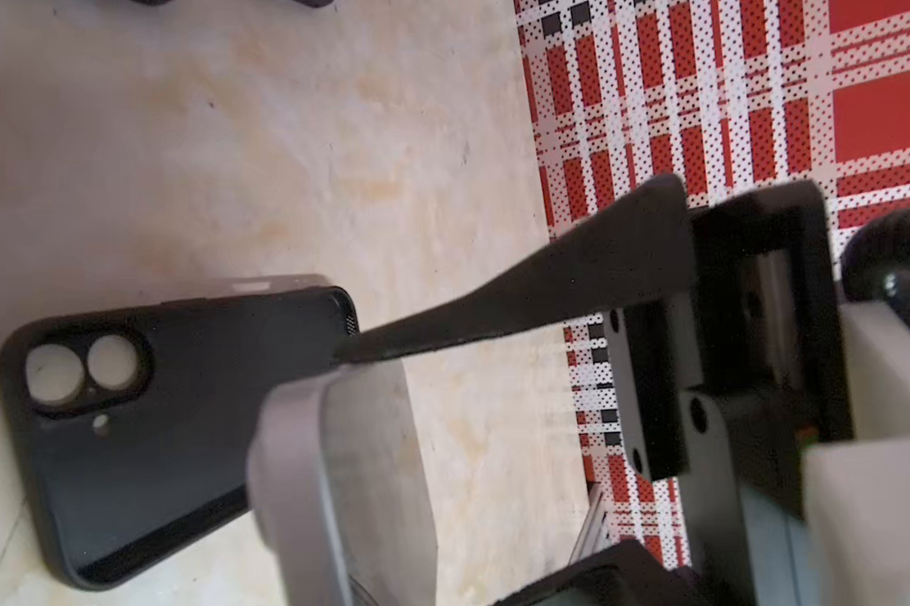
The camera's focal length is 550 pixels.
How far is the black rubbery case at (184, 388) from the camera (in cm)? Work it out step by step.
Actual span ≈ 7.7 cm
Edges: (167, 301), (212, 532)
Span in the image = √((212 − 167)² + (532 − 301)²) = 235 px
Depth = focal length × actual span / span in the image = 550 × 7.7 / 235 = 18.0 cm
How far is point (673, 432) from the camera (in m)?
0.151
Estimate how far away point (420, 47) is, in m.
0.378
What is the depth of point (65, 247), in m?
0.163
